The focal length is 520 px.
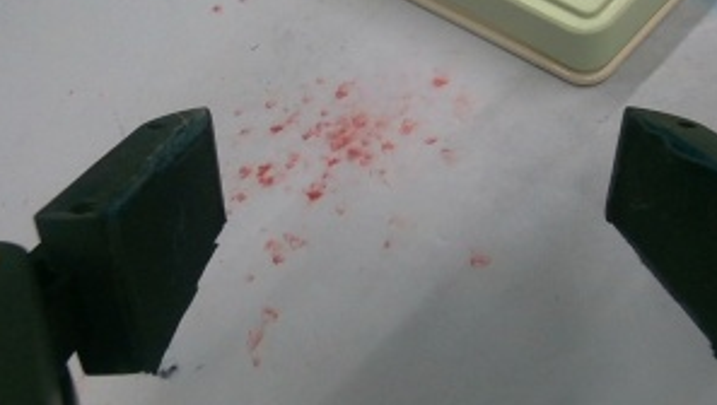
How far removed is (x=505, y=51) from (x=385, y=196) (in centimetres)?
5.7

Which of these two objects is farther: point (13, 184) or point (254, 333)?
point (13, 184)

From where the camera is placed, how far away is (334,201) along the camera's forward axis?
0.15 metres

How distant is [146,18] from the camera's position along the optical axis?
0.23 metres

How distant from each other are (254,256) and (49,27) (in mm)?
188

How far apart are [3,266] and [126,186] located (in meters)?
0.02

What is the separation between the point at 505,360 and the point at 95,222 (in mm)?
87

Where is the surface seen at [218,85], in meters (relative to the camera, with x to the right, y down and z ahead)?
(-0.051, -0.043, 0.192)

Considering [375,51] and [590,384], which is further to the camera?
[375,51]

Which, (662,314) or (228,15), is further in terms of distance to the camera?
(228,15)

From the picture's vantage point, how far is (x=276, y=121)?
0.17 m

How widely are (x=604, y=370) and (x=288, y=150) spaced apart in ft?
0.35

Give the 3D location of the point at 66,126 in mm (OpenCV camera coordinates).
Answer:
(-117, -31, 213)

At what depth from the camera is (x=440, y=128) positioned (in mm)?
148

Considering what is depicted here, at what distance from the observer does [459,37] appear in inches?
6.31

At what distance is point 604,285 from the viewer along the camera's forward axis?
4.50 inches

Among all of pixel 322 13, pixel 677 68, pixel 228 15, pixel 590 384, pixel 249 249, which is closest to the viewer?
pixel 590 384

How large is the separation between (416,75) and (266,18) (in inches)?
2.90

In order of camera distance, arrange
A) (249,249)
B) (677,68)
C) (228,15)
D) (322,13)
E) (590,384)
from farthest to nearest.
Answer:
(228,15)
(322,13)
(249,249)
(677,68)
(590,384)

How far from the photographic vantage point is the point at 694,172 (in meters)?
0.08

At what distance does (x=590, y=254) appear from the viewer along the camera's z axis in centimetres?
11.8

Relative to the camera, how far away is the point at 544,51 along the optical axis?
0.449 ft

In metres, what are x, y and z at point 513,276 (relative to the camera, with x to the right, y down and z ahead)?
(0.037, 0.017, 0.123)
